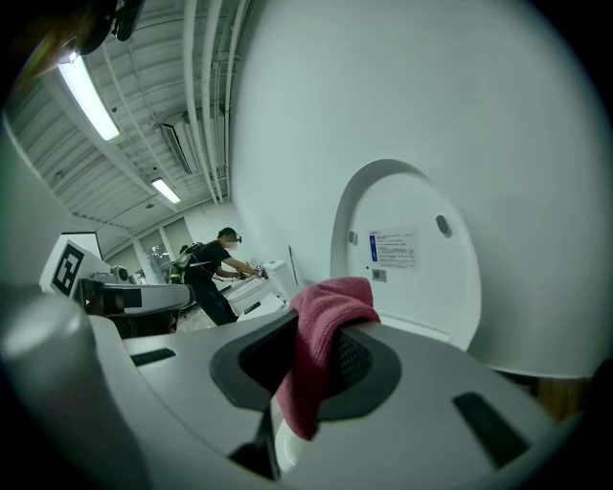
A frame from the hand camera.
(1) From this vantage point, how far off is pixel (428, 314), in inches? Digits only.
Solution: 11
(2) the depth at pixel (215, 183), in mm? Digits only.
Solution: 2709
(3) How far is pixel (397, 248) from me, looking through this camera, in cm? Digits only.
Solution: 34
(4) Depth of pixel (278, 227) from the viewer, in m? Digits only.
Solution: 1.52
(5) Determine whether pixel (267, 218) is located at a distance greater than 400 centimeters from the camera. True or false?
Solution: false
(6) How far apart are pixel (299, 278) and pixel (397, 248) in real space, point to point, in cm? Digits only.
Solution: 141
